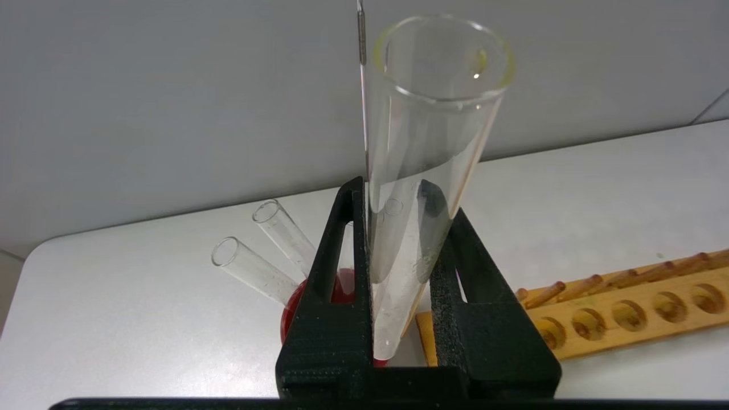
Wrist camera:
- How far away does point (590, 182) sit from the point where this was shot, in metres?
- around 0.406 metres
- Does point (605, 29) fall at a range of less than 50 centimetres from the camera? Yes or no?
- yes
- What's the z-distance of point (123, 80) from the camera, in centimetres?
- around 26.5 centimetres
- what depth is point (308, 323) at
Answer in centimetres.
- around 7.7 centimetres
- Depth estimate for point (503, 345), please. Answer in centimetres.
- around 7.1 centimetres
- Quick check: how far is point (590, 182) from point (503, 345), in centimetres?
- around 40.8 centimetres
